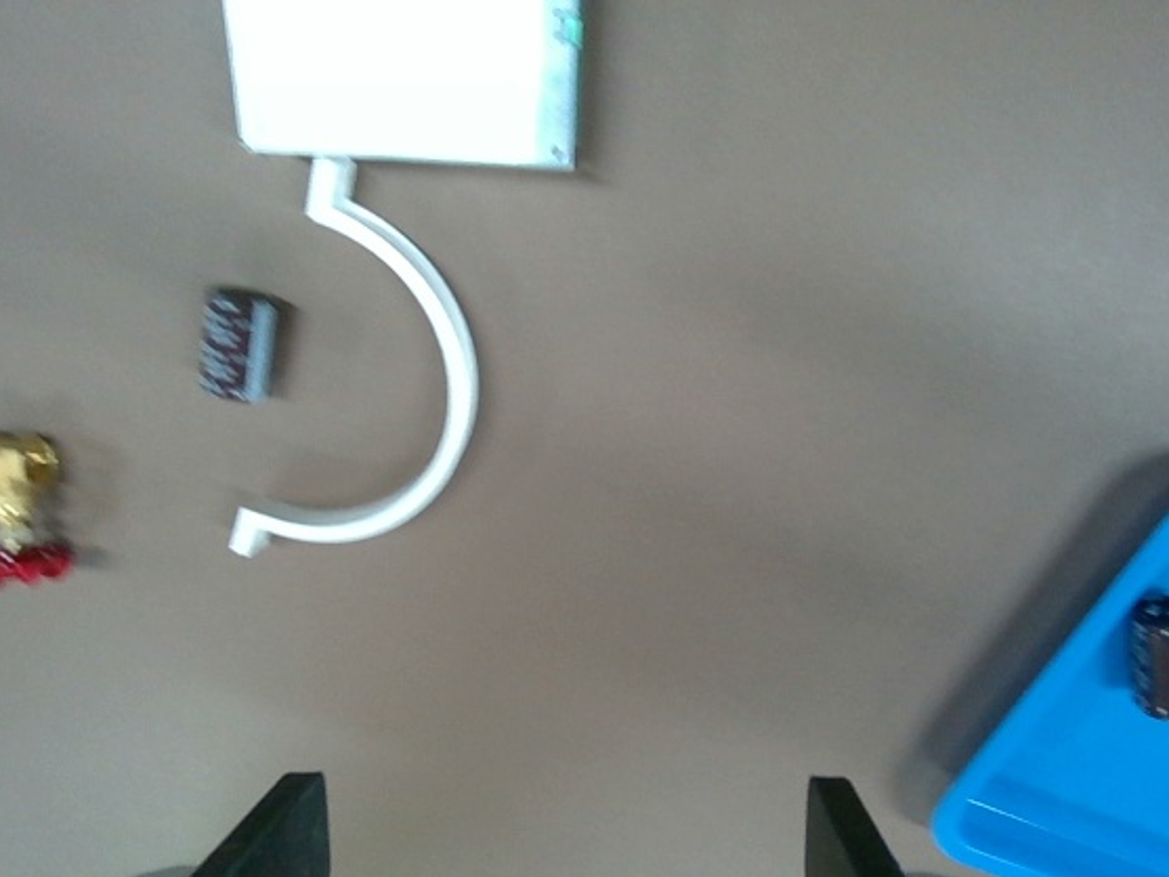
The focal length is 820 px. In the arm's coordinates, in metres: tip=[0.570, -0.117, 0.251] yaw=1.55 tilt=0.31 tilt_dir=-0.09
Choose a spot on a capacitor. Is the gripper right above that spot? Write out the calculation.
Capacitor: at (1167, 649)
Going straight down, the gripper lands at: (606, 437)
Gap right in the picture ~ 0.283 m
Gap up in the picture ~ -0.106 m
Picture right, in the arm's axes = (cos(yaw), sin(yaw)) = (cos(1.55), sin(1.55)) = (0.021, 1.000)
Picture up, in the arm's axes = (-sin(yaw), cos(yaw)) = (-1.000, 0.021)
Move = gap right * picture right + gap up * picture up = 0.283 * (0.021, 1.000) + (-0.106) * (-1.000, 0.021) = (0.112, 0.281) m
Target = tip + move = (0.570, -0.117) + (0.112, 0.281) = (0.682, 0.164) m
Length of the move = sqrt(0.112**2 + 0.281**2) = 0.302 m
Lined up (within 0.02 m)? 0.302 >= 0.02, so no
